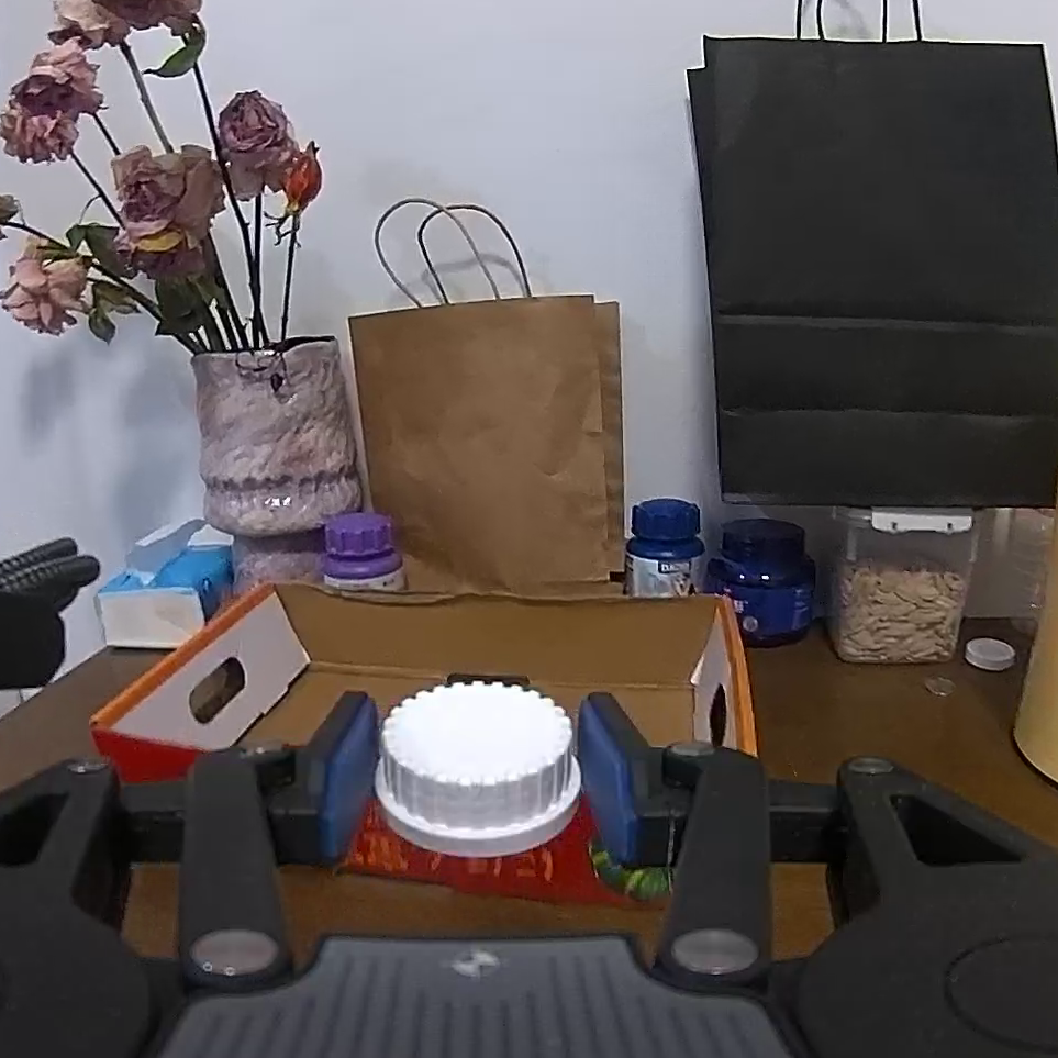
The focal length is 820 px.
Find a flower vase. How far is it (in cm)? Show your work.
Location: (277, 418)
Endpoints: (263, 350), (286, 534)
Size in pixels = sqrt((286 - 263)^2 + (534 - 350)^2) = 185 px
Physical size: about 14.4 cm
Distance = focal length * physical size / size in pixels = 820 * 14.4 / 185 = 63.8 cm
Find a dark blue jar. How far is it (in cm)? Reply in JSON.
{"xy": [765, 571], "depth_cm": 59.2}
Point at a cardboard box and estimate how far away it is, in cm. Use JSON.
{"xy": [265, 670], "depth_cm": 54.7}
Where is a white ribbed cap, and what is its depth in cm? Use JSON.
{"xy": [478, 770], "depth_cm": 12.7}
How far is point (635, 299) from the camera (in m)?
0.632
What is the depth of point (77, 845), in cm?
6.9
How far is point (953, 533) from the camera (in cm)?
51.0
